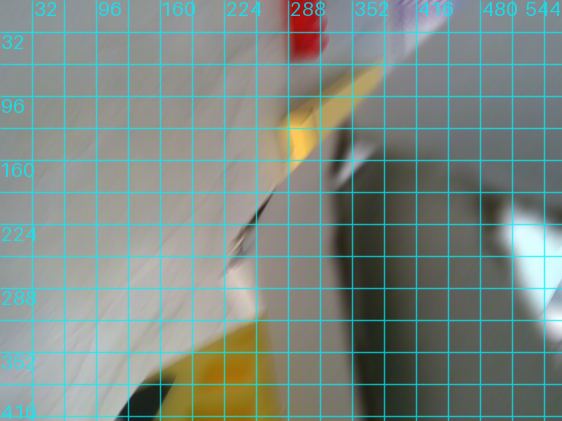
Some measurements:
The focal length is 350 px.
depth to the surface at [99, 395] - 8 in
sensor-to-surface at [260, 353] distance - 3 in
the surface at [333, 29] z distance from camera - 16 in
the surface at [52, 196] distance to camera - 7 in
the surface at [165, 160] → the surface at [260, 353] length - 7 in
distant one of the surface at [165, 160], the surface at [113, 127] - the surface at [165, 160]
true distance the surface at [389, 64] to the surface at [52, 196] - 22 in
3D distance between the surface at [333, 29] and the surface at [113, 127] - 12 in
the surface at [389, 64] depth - 23 in
